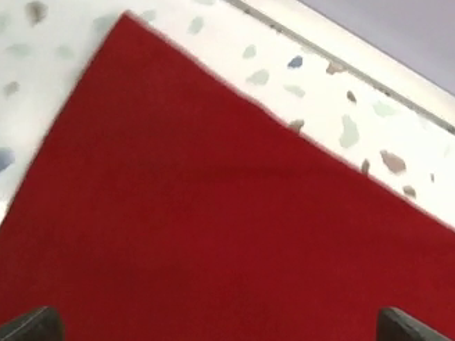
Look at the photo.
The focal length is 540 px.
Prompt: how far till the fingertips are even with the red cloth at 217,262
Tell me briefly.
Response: Estimated 113 millimetres.

